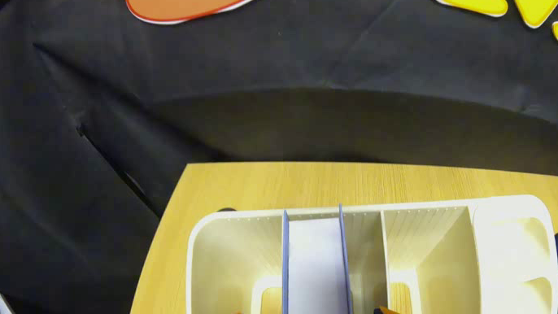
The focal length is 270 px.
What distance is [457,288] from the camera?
173 millimetres

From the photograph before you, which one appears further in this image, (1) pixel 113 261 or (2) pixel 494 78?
(1) pixel 113 261

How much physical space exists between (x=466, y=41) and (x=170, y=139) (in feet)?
1.858

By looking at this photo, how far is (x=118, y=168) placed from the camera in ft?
1.939

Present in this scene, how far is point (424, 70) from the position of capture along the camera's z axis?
11.91 inches

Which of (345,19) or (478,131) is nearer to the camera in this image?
(345,19)

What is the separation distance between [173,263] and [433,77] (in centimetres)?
51.5

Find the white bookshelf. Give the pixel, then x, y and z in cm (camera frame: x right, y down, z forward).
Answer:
(220, 252), at (-5.7, 9.7, 21.9)

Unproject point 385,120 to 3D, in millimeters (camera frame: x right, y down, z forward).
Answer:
(163, -70, 380)

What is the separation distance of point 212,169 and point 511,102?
567 millimetres

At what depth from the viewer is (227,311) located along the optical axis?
0.209 meters

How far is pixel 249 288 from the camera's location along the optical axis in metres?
0.276

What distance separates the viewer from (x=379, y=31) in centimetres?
28.4

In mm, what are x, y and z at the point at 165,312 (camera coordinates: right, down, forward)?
(-187, 257, 300)

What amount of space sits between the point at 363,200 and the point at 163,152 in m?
0.446

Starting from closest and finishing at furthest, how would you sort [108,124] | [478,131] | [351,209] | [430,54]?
[351,209] → [430,54] → [478,131] → [108,124]

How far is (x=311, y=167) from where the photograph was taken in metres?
0.475

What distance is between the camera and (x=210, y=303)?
7.38 inches
